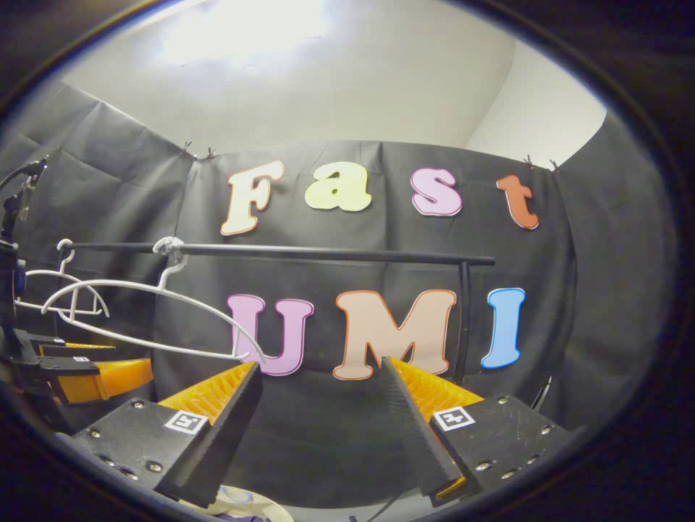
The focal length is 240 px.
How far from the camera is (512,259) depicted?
0.66 metres

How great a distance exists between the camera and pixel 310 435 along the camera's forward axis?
1.703 feet

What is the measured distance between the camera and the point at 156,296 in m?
0.72

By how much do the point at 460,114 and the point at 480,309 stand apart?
5.413ft

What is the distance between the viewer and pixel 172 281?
0.75m

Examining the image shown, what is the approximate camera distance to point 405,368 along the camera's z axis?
0.424 feet

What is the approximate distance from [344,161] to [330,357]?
2.795ft

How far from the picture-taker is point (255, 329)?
667 millimetres

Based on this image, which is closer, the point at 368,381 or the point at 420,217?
the point at 368,381

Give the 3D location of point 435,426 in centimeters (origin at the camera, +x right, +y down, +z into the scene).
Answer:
(3.8, 7.2, 6.4)

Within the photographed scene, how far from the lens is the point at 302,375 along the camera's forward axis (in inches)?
23.97

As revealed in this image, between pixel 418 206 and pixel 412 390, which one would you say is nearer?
pixel 412 390

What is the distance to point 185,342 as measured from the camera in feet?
2.10

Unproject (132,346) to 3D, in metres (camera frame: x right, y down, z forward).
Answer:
(-0.794, 0.367, 0.520)

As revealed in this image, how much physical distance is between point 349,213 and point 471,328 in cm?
58.5

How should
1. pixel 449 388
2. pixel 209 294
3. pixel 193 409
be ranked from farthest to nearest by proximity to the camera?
pixel 209 294 > pixel 449 388 > pixel 193 409

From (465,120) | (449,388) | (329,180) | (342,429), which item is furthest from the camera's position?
(465,120)

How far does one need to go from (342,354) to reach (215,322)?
0.45 meters

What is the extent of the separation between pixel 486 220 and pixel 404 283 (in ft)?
1.40

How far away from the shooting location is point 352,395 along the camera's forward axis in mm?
575

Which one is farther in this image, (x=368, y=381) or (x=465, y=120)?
(x=465, y=120)

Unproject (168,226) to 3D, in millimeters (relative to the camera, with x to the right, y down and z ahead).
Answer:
(-794, -185, 798)

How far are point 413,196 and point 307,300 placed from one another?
0.56 meters
